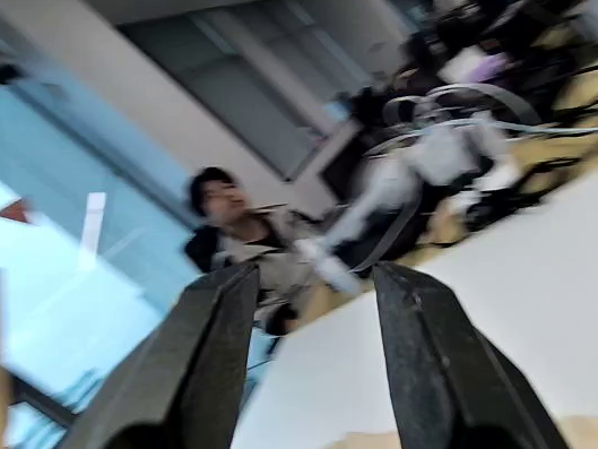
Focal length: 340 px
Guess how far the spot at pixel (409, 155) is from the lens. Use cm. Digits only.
61.5

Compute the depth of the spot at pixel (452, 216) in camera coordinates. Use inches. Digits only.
21.7

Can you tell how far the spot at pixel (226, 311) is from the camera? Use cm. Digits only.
7.1

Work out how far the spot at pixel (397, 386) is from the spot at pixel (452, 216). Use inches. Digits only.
20.8

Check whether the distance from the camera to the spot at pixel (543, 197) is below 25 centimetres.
no

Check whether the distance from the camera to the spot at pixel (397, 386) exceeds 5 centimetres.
yes

